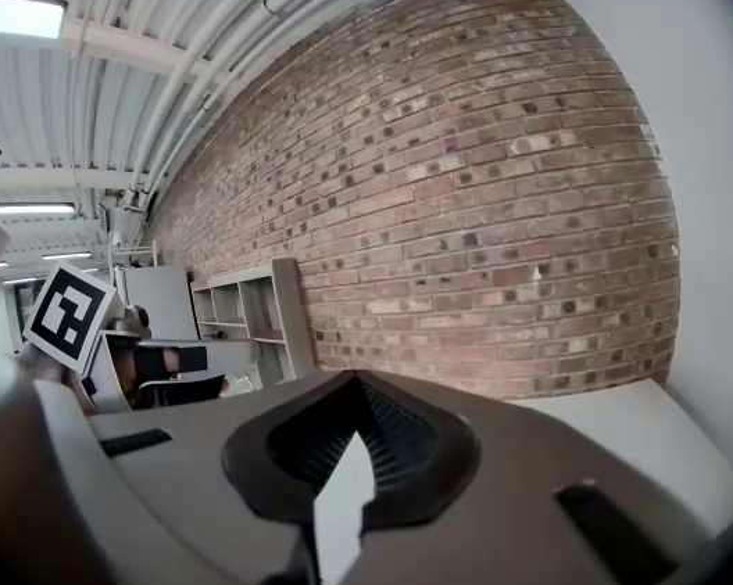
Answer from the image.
Quick one: the spot at (196, 293) or the spot at (508, 320), which is farther out from the camera? the spot at (196, 293)
Tell me the distance from the viewpoint to the spot at (518, 397). 56.3 cm
How far away from the viewer does the spot at (517, 234) sit? 49.4 cm
I'd like the distance from the camera to the spot at (238, 261). 107.4 cm
Distance of the spot at (196, 293) relative to the spot at (517, 234)? 163.5 cm
how far away is the spot at (372, 175) from the camera in this shot 63.9 cm
